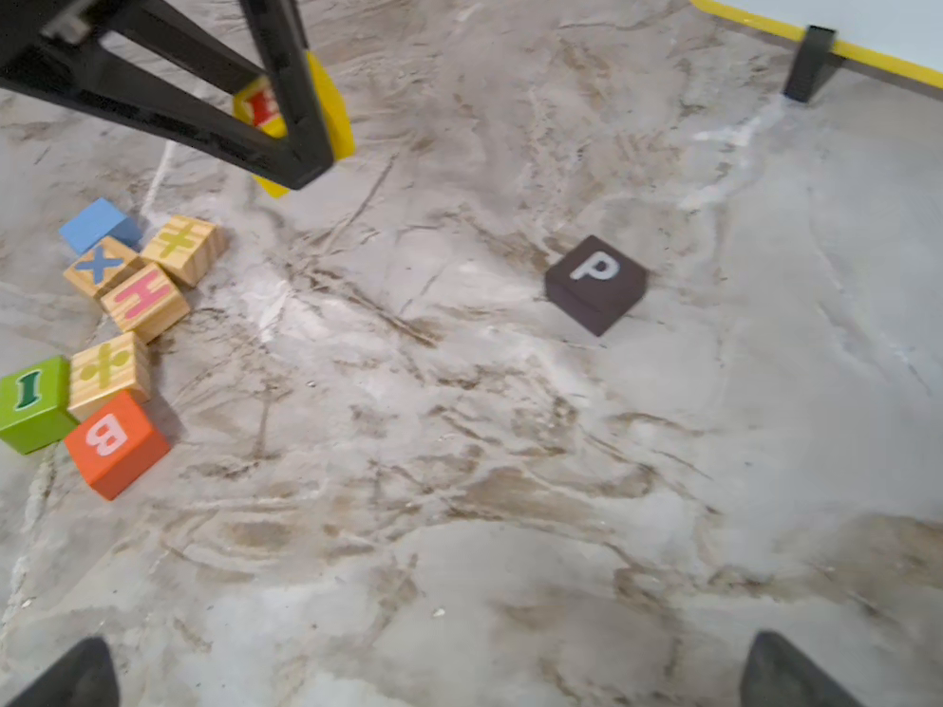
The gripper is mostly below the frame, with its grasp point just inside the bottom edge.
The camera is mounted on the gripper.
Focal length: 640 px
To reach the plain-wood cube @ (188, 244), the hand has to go left.
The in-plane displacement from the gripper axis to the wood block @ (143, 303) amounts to 13.6 cm left and 4.4 cm down.
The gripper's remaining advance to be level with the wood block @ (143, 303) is 20.2 cm.
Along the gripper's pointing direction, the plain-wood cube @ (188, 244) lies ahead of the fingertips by 23.1 cm.
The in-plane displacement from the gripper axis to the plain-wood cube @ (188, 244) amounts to 12.3 cm left and 2.8 cm down.
